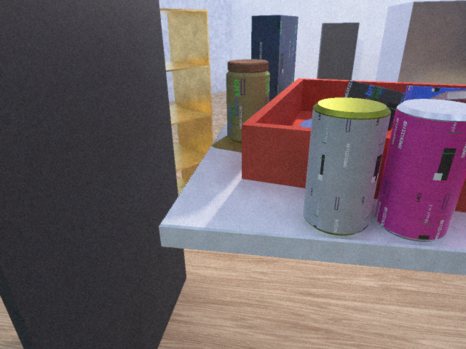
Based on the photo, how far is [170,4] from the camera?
362.9 centimetres

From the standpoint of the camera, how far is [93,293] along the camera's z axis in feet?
1.909

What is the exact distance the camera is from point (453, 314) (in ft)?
3.353

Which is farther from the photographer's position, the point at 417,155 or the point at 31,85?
the point at 31,85

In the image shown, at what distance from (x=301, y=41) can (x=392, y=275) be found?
309.7 cm

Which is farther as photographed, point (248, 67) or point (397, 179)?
point (248, 67)

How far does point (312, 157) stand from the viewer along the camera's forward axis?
0.970 feet

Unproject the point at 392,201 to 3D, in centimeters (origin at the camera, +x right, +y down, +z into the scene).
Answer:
(15.0, 2.5, 29.6)

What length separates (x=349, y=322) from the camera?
3.281 ft

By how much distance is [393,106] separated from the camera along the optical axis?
53.5 centimetres

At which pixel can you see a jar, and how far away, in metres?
(245, 93), 0.510 metres

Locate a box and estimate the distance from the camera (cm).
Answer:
(275, 48), 64.5 cm

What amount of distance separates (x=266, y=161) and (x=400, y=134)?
16.4cm

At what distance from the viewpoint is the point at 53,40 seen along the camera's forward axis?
44.7 cm

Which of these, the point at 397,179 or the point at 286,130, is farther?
the point at 286,130

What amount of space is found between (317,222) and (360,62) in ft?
11.004

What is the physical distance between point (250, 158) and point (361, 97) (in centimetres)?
28.3

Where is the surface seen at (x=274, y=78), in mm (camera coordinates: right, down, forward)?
(87, -205, 670)

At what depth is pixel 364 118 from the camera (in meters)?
0.255
